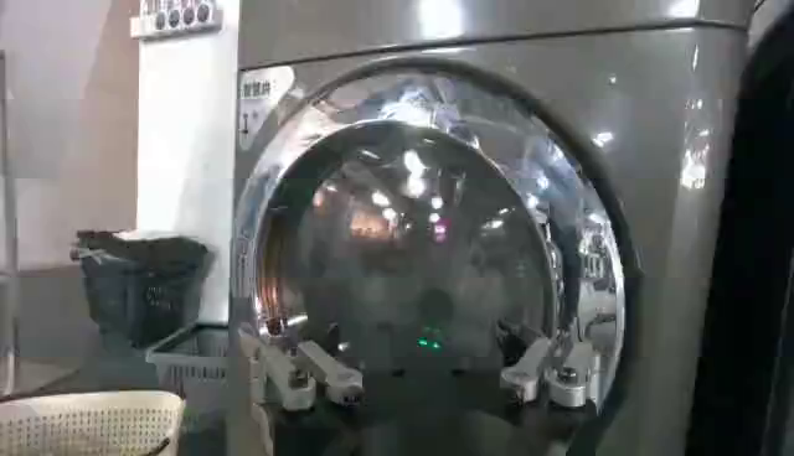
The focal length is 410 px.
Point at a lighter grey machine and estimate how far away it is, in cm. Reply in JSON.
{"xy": [484, 141], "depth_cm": 47.3}
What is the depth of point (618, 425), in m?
0.43
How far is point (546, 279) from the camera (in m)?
0.46
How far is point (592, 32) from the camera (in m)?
0.42
